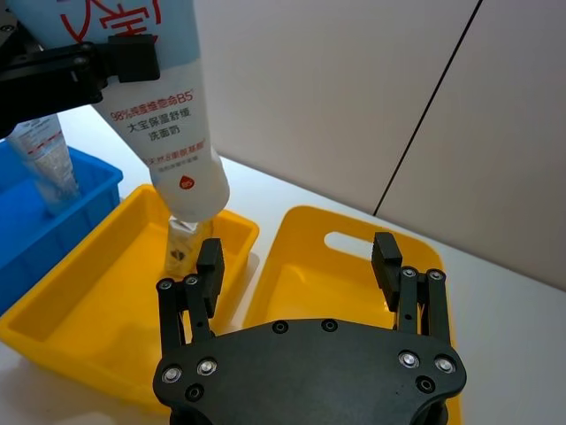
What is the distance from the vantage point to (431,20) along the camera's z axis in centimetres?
40.2

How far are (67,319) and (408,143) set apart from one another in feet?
1.668

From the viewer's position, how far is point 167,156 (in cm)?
19.1

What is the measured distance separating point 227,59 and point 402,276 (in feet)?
1.661

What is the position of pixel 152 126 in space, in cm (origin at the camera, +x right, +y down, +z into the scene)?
(-6.6, -4.3, 17.4)

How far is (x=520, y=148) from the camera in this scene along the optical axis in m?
0.446

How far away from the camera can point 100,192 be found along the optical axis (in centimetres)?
45.9

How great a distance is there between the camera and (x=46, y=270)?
0.429 m

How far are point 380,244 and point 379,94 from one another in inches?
14.87

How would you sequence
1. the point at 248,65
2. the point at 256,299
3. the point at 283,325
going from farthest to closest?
the point at 248,65 → the point at 256,299 → the point at 283,325

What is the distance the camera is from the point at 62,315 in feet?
1.290

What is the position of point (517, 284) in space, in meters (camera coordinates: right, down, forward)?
(0.407, 0.128, 0.600)

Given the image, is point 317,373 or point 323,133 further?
point 323,133

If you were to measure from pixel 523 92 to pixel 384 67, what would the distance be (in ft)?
0.548

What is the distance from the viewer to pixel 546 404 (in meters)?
0.455

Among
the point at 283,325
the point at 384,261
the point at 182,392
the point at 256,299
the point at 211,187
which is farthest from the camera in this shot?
the point at 256,299

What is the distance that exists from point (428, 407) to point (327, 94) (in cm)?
48.7

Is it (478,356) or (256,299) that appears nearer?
(256,299)

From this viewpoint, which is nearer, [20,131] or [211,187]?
[211,187]

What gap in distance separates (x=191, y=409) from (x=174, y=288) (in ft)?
0.203

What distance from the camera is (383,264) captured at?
0.542 ft

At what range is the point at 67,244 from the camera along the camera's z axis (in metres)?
0.445

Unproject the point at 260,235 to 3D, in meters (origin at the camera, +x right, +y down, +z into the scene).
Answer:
(-0.038, 0.039, 0.556)
